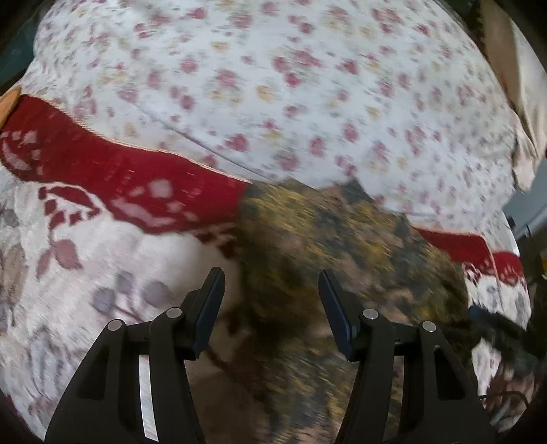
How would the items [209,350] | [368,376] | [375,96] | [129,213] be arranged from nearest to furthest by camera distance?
[368,376] → [209,350] → [129,213] → [375,96]

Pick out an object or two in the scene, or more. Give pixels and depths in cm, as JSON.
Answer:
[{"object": "white floral sheet", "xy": [273, 85], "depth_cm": 24.6}, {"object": "small brown-and-mustard patterned garment", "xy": [328, 246], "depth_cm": 24.0}, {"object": "blanket", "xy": [102, 164], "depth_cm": 21.9}]

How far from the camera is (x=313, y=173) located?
12.10 inches

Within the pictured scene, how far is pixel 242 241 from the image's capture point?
0.662 feet

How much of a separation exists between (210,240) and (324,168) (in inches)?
7.83

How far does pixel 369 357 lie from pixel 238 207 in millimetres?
226

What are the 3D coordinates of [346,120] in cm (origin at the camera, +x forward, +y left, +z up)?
(27.4, -11.4, 15.5)

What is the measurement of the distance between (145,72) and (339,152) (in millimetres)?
319

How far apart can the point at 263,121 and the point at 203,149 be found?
0.093 meters

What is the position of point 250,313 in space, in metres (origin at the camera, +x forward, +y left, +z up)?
(0.169, 0.018, -0.077)

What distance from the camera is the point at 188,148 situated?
0.275 meters

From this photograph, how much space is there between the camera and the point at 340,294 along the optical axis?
9.0 cm

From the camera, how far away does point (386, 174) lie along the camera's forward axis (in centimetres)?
31.8

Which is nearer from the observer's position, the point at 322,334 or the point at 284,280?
the point at 322,334

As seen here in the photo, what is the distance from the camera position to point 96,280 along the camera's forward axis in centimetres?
12.9

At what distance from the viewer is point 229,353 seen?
0.141 metres

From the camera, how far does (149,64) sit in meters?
0.202

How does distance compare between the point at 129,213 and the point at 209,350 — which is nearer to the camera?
the point at 209,350
